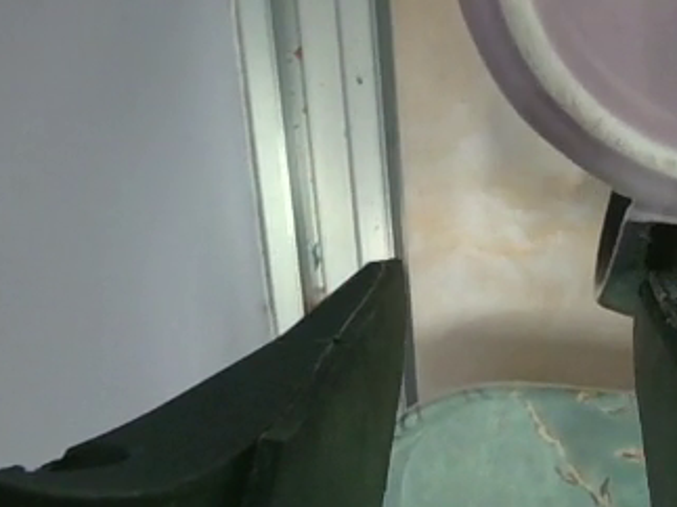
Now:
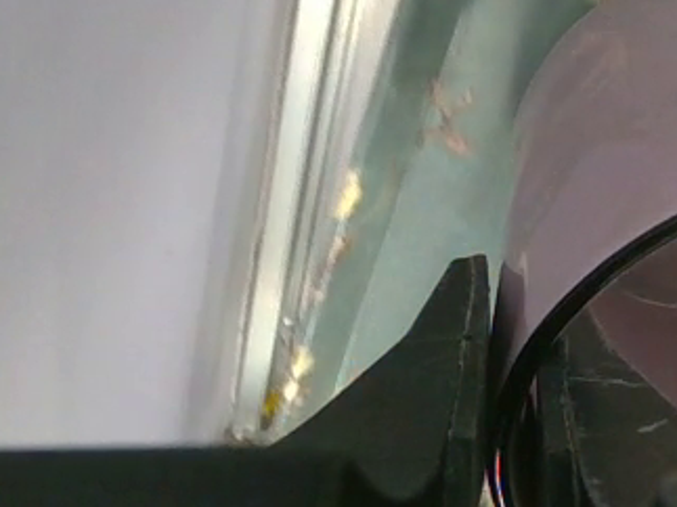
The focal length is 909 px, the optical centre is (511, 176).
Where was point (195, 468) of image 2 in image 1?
on the gripper
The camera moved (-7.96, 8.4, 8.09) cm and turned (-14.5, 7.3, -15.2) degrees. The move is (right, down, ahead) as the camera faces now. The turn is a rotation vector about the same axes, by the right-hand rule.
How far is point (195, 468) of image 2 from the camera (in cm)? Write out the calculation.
Same point in image 1: it moves with the camera, so can't triangulate
Depth ≈ 3.7 cm
